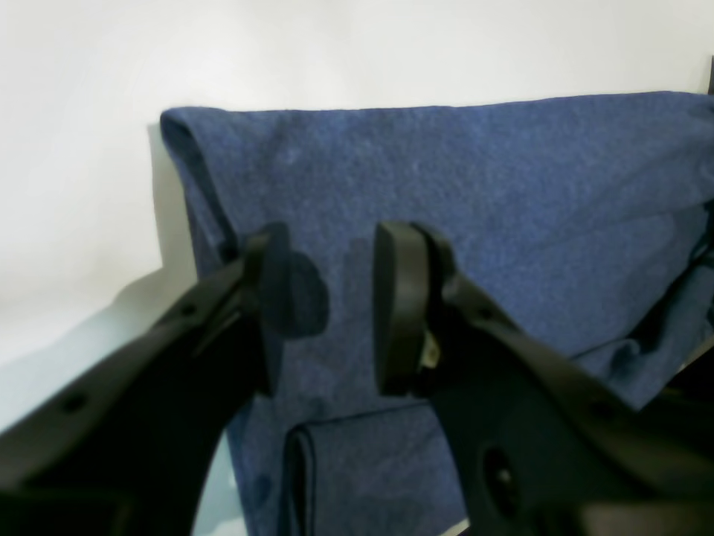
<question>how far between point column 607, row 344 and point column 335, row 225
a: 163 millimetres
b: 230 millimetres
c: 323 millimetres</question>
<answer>b</answer>
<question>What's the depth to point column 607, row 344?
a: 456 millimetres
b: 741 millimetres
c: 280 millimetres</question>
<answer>c</answer>
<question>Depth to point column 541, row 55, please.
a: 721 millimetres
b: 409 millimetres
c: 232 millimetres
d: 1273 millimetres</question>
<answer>c</answer>
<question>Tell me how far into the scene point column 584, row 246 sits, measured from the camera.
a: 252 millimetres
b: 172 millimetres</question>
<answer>a</answer>
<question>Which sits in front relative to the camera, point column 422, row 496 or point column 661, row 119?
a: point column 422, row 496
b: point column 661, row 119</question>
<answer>a</answer>
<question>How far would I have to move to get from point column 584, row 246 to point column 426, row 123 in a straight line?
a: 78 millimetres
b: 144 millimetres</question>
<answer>b</answer>
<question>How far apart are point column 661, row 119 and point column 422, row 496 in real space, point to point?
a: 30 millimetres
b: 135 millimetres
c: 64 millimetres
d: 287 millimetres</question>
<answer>d</answer>
